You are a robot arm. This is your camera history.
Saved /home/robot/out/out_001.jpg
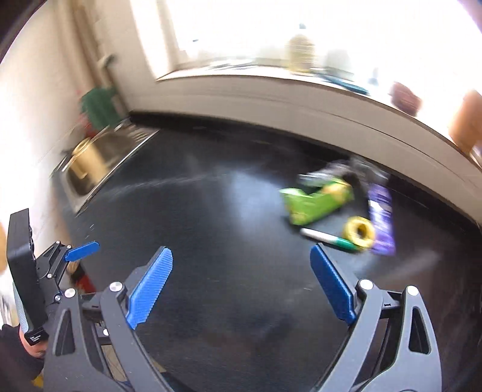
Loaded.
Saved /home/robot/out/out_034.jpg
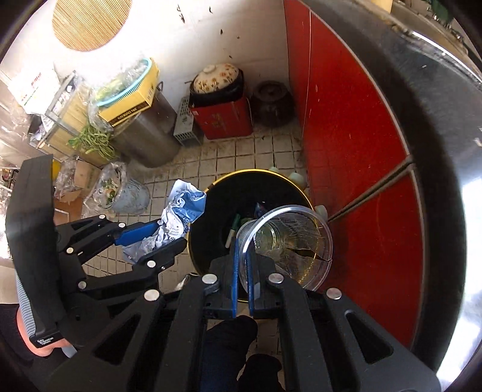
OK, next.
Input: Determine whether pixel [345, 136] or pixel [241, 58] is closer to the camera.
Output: pixel [345, 136]
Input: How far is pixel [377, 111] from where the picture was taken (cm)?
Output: 15.1 cm
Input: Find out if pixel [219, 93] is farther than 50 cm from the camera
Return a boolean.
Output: true
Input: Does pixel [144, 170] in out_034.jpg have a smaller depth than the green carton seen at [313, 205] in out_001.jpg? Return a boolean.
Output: false
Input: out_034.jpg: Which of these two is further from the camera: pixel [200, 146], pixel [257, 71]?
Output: pixel [200, 146]
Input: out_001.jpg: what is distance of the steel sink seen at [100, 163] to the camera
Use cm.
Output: 64.1 cm
